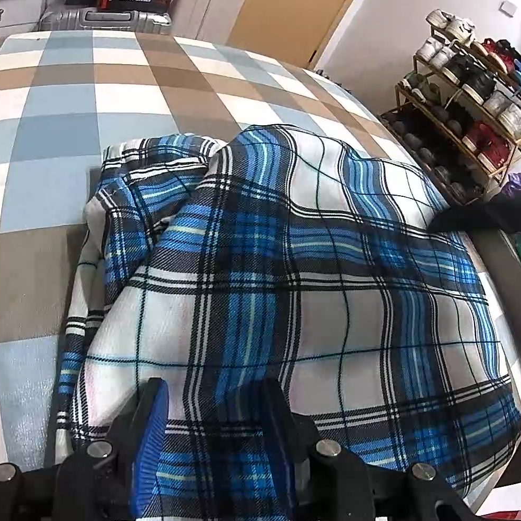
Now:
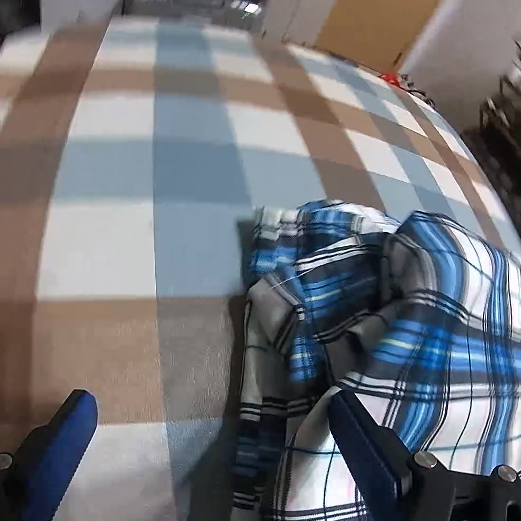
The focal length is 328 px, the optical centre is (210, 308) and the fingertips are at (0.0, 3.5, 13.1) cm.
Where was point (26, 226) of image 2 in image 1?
out of view
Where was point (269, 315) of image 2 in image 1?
[96, 228]
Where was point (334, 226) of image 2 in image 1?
[177, 148]
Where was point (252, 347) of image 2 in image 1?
[83, 263]
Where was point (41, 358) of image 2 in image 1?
out of view
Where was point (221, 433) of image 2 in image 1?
[51, 353]
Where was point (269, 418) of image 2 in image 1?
[92, 331]
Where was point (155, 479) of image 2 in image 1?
out of view
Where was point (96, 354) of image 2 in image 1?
out of view
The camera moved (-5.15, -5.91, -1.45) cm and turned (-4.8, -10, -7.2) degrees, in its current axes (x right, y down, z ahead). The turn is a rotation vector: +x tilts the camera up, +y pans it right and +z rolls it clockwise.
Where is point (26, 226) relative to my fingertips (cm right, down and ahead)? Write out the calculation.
Same point in image 1: out of view, so can't triangulate
Estimated depth ≈ 17.6 cm
Right of the camera ≈ -11.4 cm
Down from the camera ≈ -5.1 cm
From the fingertips = (right, down, depth) − fingertips = (-11.4, -5.1, 17.6) − (0.0, 3.5, 13.1) = (-11.4, -8.6, 4.5) cm
Between the fingers? no
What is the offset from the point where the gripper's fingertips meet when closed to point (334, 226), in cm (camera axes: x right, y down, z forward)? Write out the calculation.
Same point in image 1: (177, 148)
Lens distortion: too large to triangulate
Estimated depth ≈ 18.5 cm
Right of the camera ≈ 7.5 cm
Down from the camera ≈ -5.0 cm
From the fingertips = (right, down, depth) − fingertips = (7.5, -5.0, 18.5) − (0.0, 3.5, 13.1) = (7.5, -8.5, 5.4) cm
Between the fingers? no
